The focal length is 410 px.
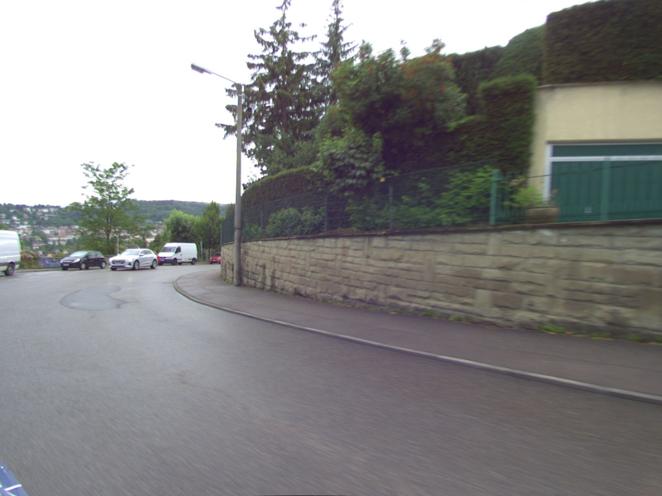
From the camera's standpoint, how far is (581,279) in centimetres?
700

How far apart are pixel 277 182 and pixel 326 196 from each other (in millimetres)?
4310

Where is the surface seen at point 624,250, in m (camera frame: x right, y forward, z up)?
(4.48, 6.62, -0.03)

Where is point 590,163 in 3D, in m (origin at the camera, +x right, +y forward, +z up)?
(5.01, 8.32, 1.59)

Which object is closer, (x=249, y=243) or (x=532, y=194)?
(x=532, y=194)

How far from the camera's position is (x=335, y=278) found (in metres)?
11.1

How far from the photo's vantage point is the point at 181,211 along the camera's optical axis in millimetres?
55489

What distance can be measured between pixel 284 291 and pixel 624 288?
29.7 feet

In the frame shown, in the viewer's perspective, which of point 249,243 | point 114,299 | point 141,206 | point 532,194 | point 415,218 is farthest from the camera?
point 141,206

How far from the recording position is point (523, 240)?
7.63 meters

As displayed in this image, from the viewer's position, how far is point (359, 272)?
34.3 feet

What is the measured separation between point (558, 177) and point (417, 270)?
3.25 metres

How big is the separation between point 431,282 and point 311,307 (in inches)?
115

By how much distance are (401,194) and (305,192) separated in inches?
156

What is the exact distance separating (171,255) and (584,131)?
40.8 metres

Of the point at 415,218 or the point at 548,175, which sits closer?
the point at 548,175

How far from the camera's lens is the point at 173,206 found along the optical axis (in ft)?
188

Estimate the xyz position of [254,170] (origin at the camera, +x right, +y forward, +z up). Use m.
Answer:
(-4.35, 23.21, 4.29)

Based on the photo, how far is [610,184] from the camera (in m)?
8.24

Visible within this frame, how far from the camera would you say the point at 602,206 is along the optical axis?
828cm

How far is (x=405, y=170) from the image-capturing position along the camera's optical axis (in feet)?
31.3

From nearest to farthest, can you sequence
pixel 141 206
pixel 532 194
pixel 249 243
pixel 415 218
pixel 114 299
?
1. pixel 532 194
2. pixel 415 218
3. pixel 114 299
4. pixel 249 243
5. pixel 141 206

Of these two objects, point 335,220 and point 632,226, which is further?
point 335,220
